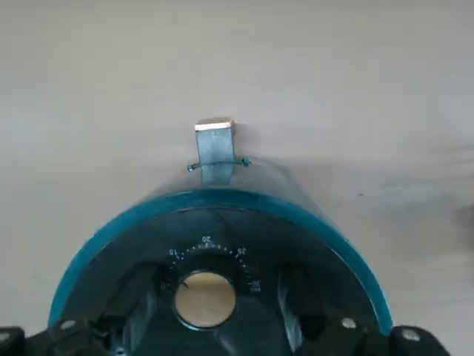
How far should the jaws open to grab the knob at (205, 297)? Round it. 3 centimetres
